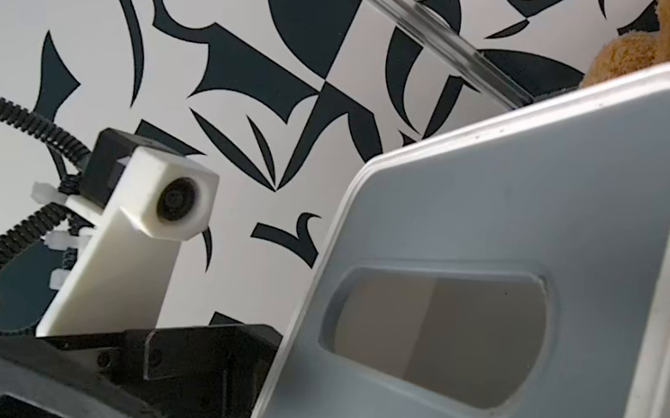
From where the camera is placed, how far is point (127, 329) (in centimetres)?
26.7

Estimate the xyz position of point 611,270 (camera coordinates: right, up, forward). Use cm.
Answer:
(5.5, -1.1, 10.6)

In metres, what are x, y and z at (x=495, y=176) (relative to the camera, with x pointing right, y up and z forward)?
(0.047, 0.009, 0.161)

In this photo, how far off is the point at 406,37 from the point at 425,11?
0.148ft

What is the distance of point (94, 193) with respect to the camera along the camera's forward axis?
0.266 m

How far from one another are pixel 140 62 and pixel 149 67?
0.036 ft

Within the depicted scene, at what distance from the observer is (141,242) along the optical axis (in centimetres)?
26.3

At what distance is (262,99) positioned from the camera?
80.0 cm

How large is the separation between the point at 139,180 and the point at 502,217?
160 millimetres

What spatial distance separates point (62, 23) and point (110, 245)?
1.816 feet

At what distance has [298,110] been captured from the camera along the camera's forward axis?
32.12 inches

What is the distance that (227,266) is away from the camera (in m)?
0.784

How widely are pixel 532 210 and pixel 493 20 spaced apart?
72.1 centimetres

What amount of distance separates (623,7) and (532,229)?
2.015 ft

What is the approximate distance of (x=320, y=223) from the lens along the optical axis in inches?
32.46

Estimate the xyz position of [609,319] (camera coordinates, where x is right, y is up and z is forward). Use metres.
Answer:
(0.052, -0.020, 0.101)

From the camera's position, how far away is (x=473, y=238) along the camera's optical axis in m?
0.158

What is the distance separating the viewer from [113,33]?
745 millimetres
